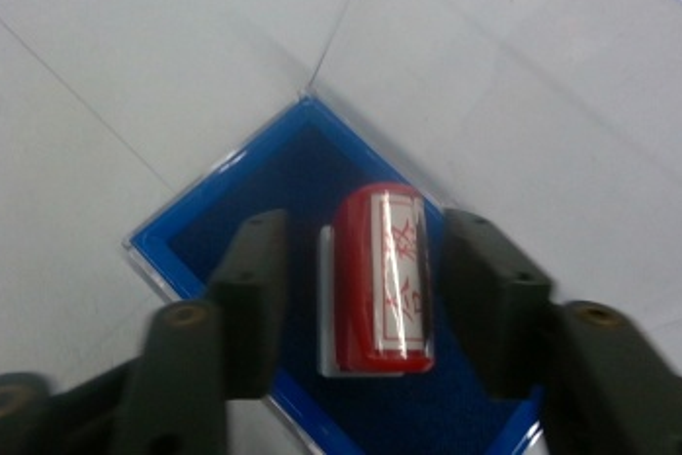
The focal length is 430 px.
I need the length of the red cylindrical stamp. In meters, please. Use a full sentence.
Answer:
The actual length of the red cylindrical stamp is close to 0.045 metres.
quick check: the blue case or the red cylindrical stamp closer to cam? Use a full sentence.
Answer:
Of the blue case and the red cylindrical stamp, the one in front from the camera's view is the red cylindrical stamp.
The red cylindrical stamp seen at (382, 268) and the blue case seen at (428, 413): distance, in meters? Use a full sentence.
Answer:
The actual distance between the red cylindrical stamp seen at (382, 268) and the blue case seen at (428, 413) is close to 0.068 metres.
